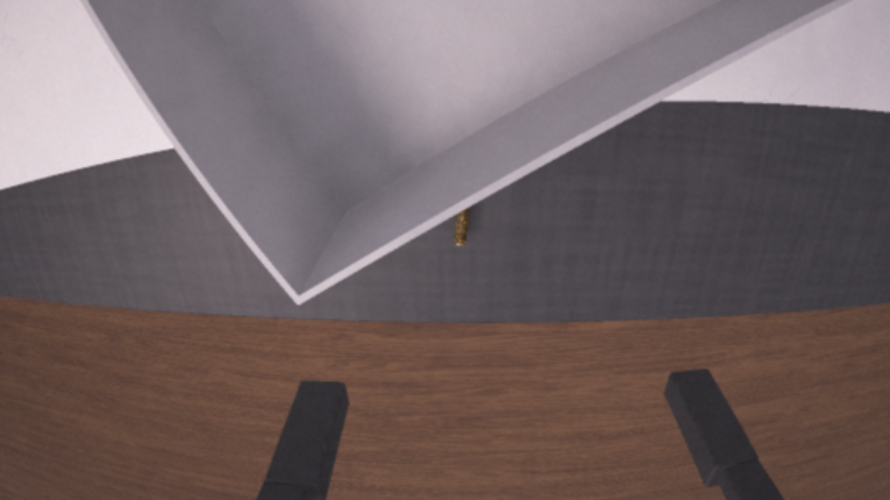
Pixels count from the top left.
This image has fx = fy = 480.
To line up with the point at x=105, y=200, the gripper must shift left.
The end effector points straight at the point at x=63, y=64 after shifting 191 mm left and 80 mm up.
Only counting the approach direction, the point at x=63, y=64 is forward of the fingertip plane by 97 mm.
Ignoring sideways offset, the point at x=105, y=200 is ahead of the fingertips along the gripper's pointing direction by 98 mm.
